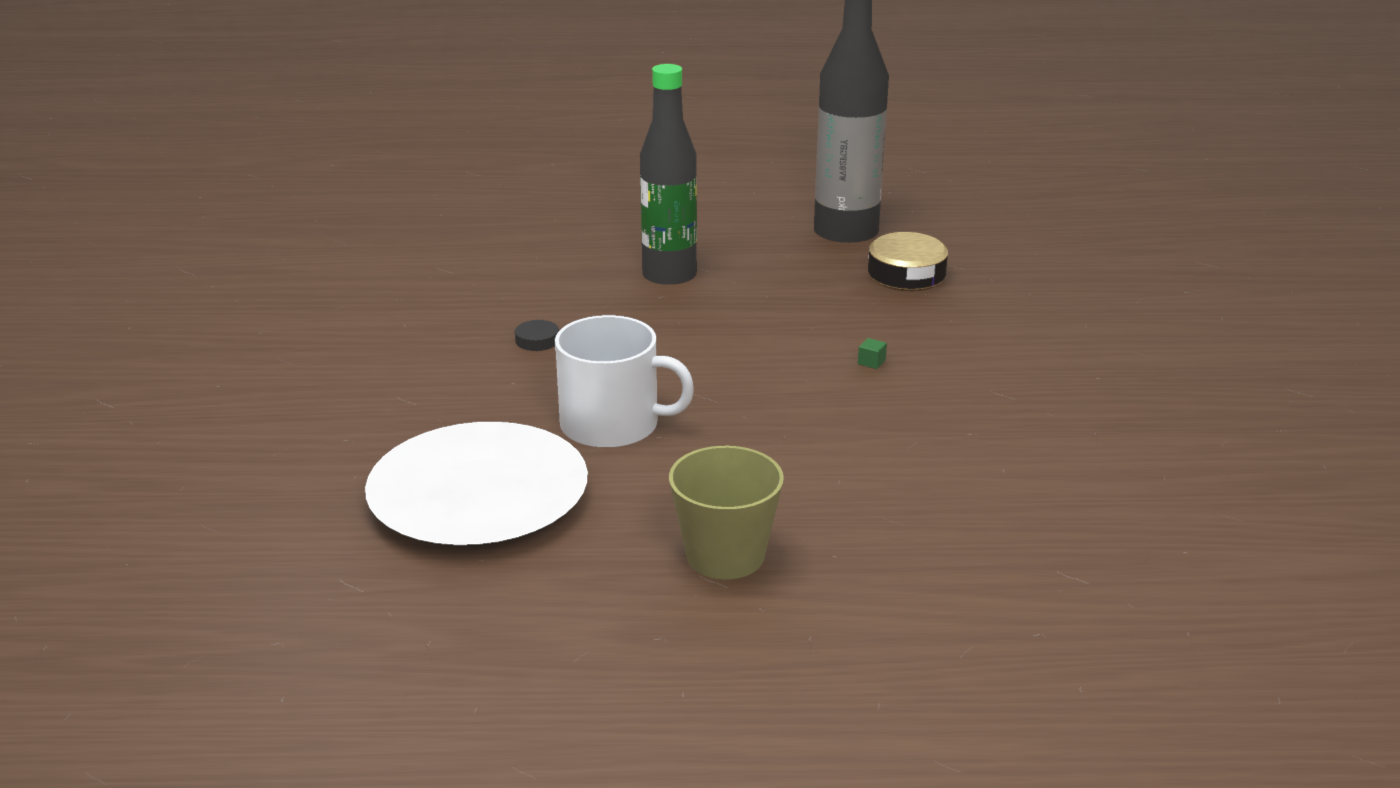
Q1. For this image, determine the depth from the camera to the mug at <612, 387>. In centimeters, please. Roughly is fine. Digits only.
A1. 130

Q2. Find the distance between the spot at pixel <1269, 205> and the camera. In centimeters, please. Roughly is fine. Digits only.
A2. 180

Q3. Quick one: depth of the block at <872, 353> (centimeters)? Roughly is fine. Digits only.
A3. 145

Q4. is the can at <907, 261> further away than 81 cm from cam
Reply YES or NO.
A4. YES

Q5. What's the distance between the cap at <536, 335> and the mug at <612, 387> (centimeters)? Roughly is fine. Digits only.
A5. 21

